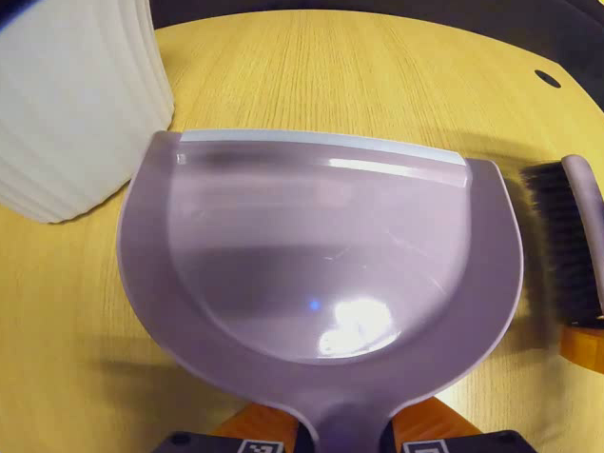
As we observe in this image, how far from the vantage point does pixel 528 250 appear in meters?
0.178

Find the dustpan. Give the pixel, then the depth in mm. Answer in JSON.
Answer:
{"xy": [319, 244], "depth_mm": 154}

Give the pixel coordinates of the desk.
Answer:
(38, 340)

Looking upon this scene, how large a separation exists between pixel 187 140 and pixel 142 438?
20.8 centimetres

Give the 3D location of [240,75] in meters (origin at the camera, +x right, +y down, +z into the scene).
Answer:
(-0.062, -0.162, 0.251)

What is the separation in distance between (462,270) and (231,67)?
0.284 metres

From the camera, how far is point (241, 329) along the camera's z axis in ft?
0.444

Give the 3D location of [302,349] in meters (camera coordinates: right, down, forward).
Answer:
(-0.001, 0.066, 0.133)

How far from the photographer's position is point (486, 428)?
4.99 inches

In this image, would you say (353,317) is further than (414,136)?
No

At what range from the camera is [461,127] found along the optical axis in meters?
0.225

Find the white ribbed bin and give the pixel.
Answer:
[48,102]

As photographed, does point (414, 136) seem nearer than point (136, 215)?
No

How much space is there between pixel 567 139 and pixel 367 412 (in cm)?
36.6

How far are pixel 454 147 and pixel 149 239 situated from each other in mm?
223

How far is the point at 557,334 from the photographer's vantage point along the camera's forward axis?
0.492 feet

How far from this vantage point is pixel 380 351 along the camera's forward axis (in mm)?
130

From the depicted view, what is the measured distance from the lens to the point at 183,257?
147 mm

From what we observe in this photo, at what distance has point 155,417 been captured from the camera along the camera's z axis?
137 mm

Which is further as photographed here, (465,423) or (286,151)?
(286,151)
